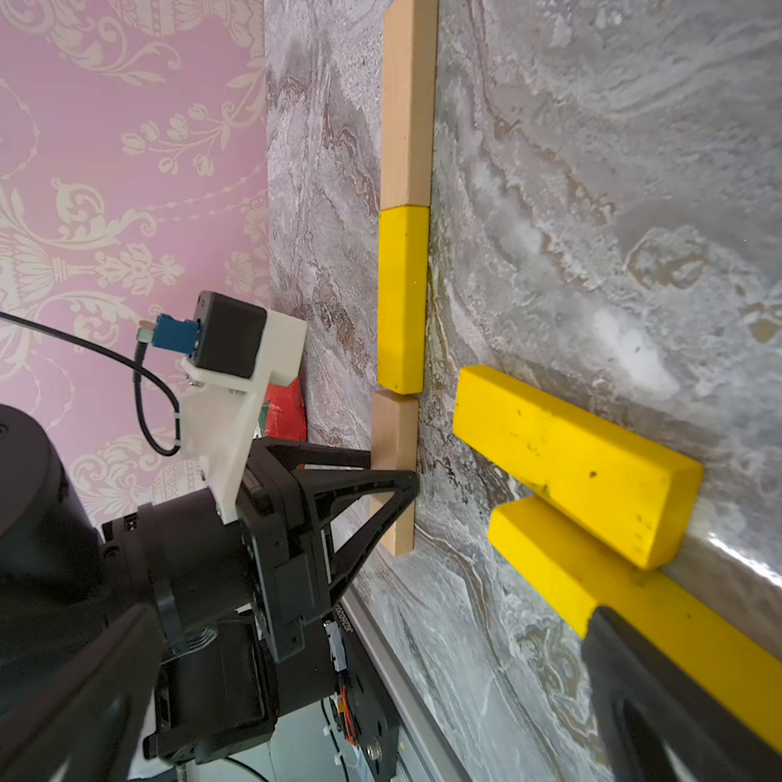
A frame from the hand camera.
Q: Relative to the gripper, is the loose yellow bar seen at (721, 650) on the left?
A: no
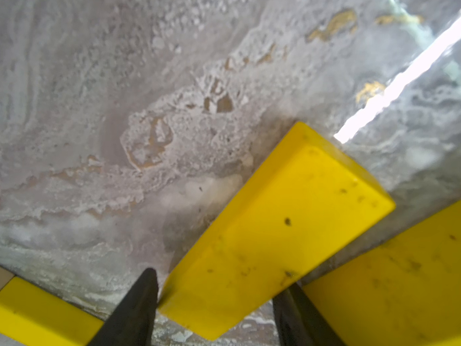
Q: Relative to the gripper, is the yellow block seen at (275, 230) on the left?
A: no
